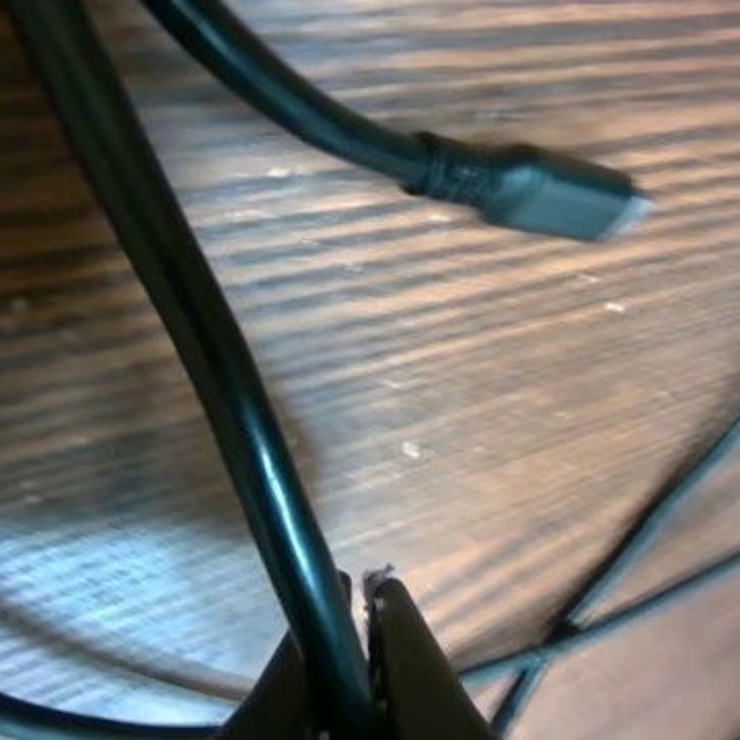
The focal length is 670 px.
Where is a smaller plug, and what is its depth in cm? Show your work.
Pixel: (539, 192)
Edges: (523, 228), (539, 148)
Size in the image = √((539 − 523)² + (228 − 148)²) = 82 px
Physical size ≈ 1.1 cm
Distance = focal length × physical size ÷ size in the image = 670 × 1.1 ÷ 82 = 9.0 cm
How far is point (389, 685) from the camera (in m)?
0.063
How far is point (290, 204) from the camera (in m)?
0.078
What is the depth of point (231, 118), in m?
0.070
